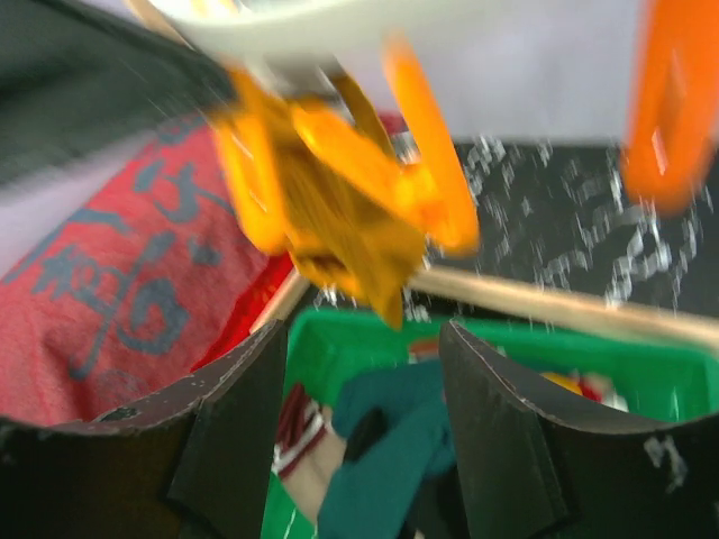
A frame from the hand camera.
> Guess how far the spot at (533,454) is from the lens.
6.6 cm.
> Work out how far the spot at (127,295) is from the camera's viewpoint.
50.9 cm.
> Between the spot at (531,184) and the spot at (12,175), which is further from where the shot was taken?
The spot at (531,184).
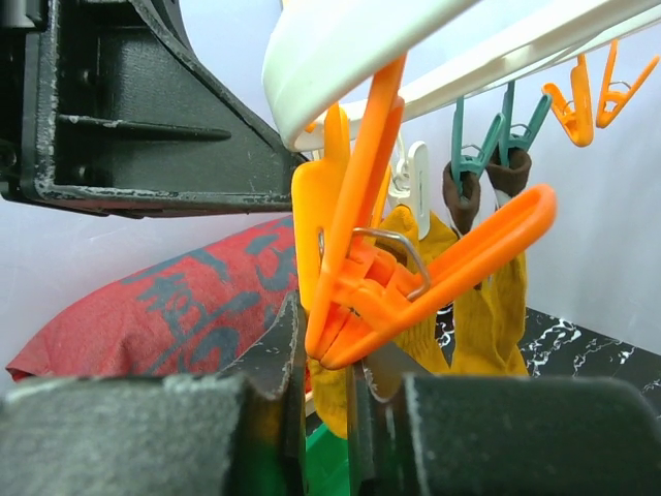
> Guess how far the spot at (579,161) is from the lens.
50.9 cm.
> Work out how far the spot at (55,245) is from the camera's viewpoint.
66.5 cm.
> Between the spot at (138,256) and the spot at (397,412), which is further from where the shot was taken?
The spot at (138,256).
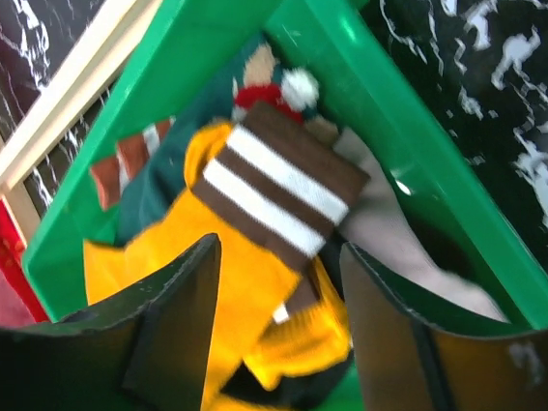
> Guess how far the spot at (157,308) is from the lens.
8.4 cm.
> Work out how far the spot at (296,352) is from the camera's viewpoint.
18.7 cm.
> Between the spot at (428,277) and the spot at (232,398), which is further from where the shot was taken?
The spot at (232,398).
